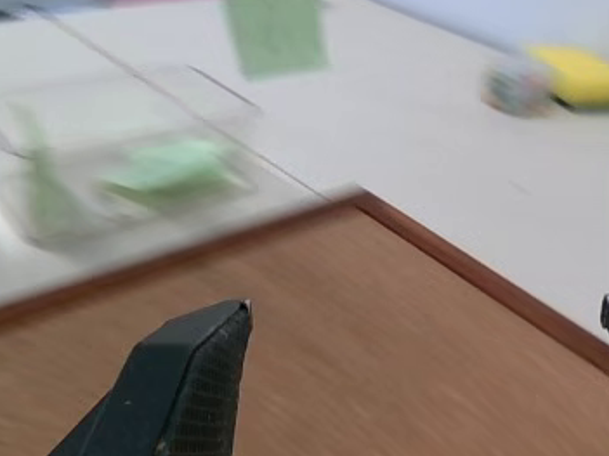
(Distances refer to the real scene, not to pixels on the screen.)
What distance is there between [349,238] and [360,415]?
14.2cm

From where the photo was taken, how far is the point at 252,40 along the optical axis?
0.33m

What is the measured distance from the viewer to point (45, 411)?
27.2 cm

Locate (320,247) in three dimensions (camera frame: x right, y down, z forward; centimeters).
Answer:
(0.9, 1.1, 39.1)

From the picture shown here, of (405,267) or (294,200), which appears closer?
(405,267)

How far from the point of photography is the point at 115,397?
0.07 m

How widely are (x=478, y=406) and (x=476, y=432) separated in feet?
0.05

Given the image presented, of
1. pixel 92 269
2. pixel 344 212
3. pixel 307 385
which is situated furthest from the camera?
pixel 344 212

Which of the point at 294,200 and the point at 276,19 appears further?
the point at 294,200

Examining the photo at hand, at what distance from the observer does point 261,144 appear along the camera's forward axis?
526 millimetres

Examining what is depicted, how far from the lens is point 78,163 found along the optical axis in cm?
41.9

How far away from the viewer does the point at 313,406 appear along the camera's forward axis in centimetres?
28.2

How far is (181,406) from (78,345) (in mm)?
256

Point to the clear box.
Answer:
[117, 155]

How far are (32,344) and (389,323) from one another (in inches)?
6.40

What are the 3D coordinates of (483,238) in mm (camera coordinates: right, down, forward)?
(114, 7, 430)

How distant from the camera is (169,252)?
0.38 meters

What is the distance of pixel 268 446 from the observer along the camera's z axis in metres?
0.26
